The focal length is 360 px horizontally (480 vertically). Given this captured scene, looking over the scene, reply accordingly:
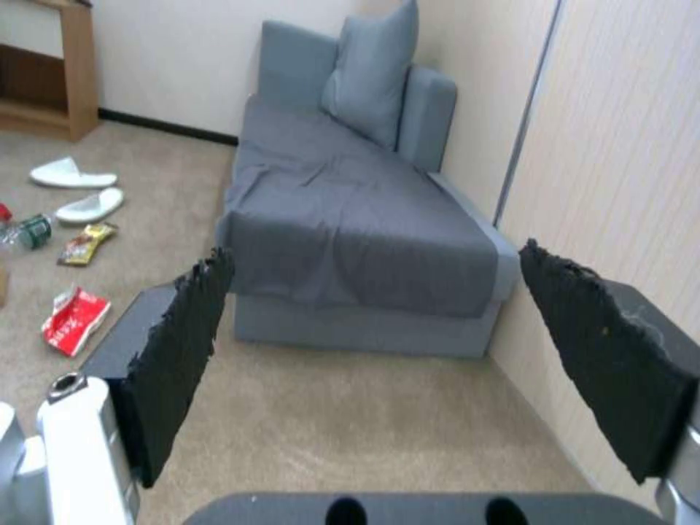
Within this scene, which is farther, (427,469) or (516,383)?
(516,383)

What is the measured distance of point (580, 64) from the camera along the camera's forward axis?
88.9cm

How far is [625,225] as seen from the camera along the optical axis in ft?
2.558

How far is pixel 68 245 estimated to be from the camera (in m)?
1.043

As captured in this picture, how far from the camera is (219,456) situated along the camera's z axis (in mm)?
700

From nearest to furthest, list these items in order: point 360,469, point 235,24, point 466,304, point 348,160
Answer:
point 360,469
point 466,304
point 348,160
point 235,24

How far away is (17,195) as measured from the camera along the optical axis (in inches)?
47.49

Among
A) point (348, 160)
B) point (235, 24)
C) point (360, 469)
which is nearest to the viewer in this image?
point (360, 469)

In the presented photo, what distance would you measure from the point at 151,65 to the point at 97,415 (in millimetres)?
2299

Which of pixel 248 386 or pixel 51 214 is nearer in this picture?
pixel 248 386

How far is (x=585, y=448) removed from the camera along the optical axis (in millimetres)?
835

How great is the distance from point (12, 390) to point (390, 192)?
0.950m

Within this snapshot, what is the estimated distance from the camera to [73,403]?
2.57 inches

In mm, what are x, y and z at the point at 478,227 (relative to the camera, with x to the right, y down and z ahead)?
(383, -85, 1050)

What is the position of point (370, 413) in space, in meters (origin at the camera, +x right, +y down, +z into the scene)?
(0.051, 0.277, 0.876)

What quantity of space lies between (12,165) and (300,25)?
55.29 inches

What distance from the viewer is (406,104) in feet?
4.922

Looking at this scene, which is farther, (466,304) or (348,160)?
(348,160)

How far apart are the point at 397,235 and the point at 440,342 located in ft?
1.104

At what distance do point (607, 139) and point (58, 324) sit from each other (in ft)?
4.283

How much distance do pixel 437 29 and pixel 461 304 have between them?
1078mm

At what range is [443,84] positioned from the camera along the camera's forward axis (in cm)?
137.6

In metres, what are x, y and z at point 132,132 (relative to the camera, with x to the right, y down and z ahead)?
(-1.196, -0.547, 1.923)
